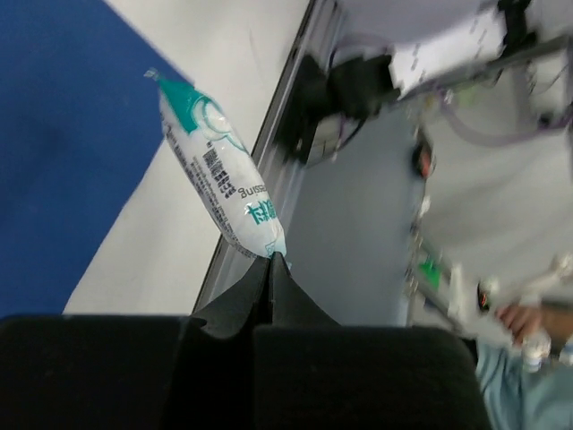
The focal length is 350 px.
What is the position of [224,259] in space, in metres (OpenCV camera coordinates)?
(-0.073, 0.050, 0.420)

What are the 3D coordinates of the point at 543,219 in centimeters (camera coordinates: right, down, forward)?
(95.7, 1.0, 128.2)

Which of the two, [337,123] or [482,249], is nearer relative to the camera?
[337,123]

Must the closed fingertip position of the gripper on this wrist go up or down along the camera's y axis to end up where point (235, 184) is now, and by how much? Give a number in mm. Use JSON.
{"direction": "up", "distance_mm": 30}

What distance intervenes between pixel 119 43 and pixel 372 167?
535 mm

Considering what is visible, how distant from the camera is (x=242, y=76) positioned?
0.47 m

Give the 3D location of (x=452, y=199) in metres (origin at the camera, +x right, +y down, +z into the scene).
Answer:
(0.631, -0.068, 1.315)

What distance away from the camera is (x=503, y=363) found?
0.91 meters

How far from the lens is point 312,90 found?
20.79 inches

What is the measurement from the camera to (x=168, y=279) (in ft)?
1.19

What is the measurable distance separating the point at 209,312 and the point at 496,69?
806 millimetres

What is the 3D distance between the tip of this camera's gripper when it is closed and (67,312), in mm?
232

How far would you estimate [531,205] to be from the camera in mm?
1233

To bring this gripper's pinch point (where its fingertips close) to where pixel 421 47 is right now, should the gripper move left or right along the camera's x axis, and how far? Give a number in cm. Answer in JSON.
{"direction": "right", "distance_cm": 19.1}

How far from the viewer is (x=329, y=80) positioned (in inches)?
19.65

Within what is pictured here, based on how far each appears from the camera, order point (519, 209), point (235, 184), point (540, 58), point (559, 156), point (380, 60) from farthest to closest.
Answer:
point (519, 209), point (559, 156), point (540, 58), point (380, 60), point (235, 184)

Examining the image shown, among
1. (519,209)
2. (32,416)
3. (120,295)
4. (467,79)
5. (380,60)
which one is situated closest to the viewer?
(32,416)

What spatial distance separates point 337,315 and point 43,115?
1.605 feet

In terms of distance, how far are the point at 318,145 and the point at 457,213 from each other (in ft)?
3.34

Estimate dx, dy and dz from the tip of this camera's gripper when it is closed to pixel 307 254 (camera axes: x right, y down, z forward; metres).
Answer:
(0.040, 0.040, 0.395)

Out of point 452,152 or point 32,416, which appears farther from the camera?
point 452,152

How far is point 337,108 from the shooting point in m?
0.52

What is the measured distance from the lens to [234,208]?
136mm

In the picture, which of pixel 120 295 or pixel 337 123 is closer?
pixel 120 295

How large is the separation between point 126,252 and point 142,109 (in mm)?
145

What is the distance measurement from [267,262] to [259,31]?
1.576 ft

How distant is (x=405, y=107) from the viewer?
0.91 meters
